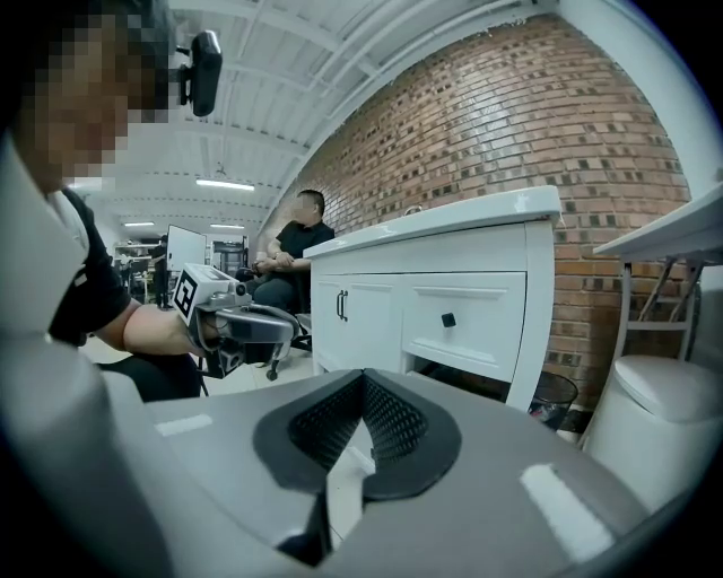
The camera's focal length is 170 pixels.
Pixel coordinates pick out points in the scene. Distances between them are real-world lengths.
### What's the spatial distance between point column 445, row 251 and point column 432, row 217? No need to be exact.
8 cm or so.

### What's the spatial distance between point column 507, row 365 and point column 456, row 314? No need to be exact.
15 cm or so.

### What's the spatial distance between point column 218, row 326 and point column 336, row 217? No need to be exact.
171 cm or so.

### Range to point column 276, row 174? No need to be exact.
Depth: 313 cm.

### What depth would a depth sensor at the camera report for point column 456, row 314? No need to be exact.
Roughly 35 cm from the viewpoint.

### Between point column 445, row 251 and point column 336, row 217, which is at greater depth?
Point column 336, row 217 is further away.

### Which sits closer to the camera, point column 218, row 326 or point column 432, row 217, in this frame?
Point column 218, row 326 is the nearer one.

